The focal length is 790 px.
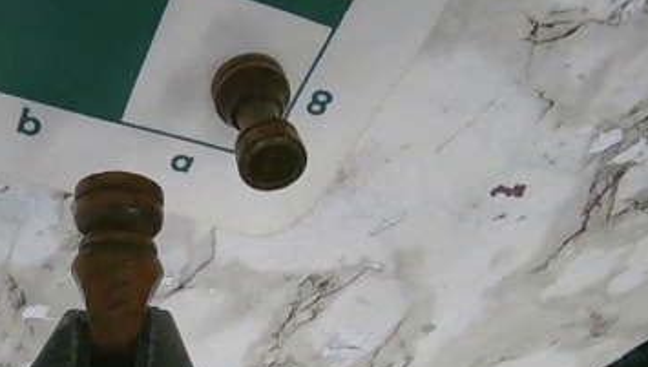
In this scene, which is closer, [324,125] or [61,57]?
[61,57]

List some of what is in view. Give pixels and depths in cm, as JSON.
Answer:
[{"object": "board", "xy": [44, 15], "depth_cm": 15.8}]

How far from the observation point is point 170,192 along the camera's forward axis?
0.194 m

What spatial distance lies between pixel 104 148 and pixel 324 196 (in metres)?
0.059

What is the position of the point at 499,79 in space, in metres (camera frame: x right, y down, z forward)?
(0.040, -0.024, 0.201)

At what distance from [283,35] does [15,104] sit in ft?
0.201

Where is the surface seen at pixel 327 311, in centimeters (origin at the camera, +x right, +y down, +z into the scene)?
(0.0, 3.8, 23.7)

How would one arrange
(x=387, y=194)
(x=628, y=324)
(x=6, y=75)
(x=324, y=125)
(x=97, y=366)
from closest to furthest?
(x=97, y=366), (x=6, y=75), (x=324, y=125), (x=387, y=194), (x=628, y=324)

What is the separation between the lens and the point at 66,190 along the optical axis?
0.184 m

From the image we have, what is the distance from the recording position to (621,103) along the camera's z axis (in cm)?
21.5

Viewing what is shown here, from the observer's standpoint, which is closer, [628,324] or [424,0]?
[424,0]

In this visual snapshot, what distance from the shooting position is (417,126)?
20.3 cm

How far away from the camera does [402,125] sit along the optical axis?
20.2 centimetres

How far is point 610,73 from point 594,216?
0.047 meters

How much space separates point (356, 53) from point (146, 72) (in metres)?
0.047

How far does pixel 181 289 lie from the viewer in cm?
21.7

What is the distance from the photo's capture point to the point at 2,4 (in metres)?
0.154

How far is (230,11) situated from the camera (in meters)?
0.169
